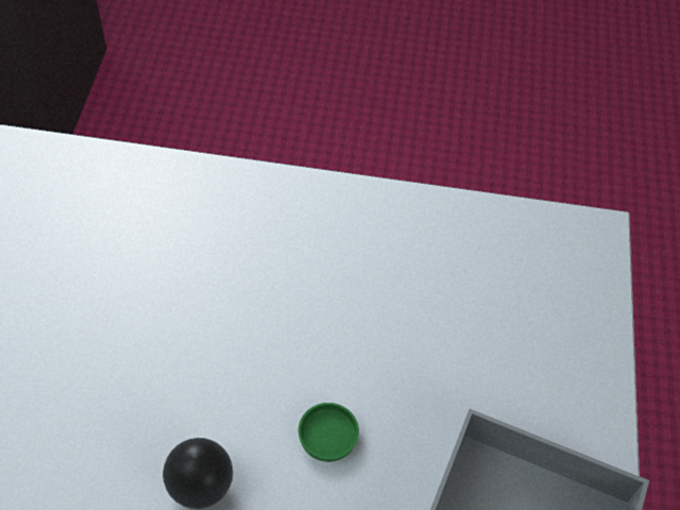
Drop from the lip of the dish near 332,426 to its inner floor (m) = 0.007
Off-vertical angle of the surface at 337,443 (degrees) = 90
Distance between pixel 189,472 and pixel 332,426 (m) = 0.140
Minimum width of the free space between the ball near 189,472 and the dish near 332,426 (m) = 0.064
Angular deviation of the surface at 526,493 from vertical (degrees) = 90
